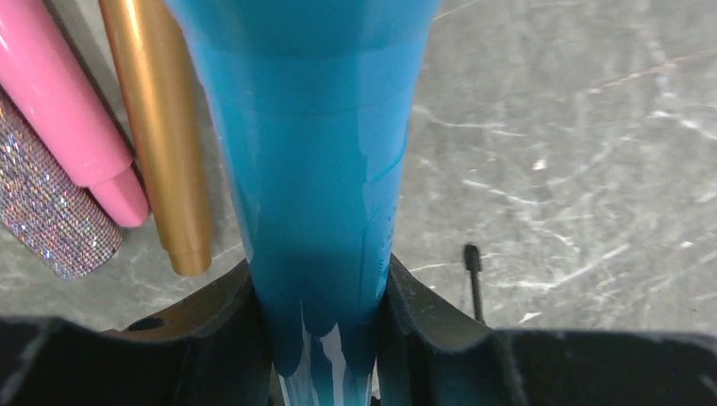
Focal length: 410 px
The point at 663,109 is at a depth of 35 centimetres.
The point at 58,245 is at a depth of 21 centimetres.
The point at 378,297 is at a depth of 10 centimetres.
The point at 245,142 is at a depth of 6 centimetres.
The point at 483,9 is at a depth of 26 centimetres.
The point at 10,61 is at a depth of 17 centimetres.
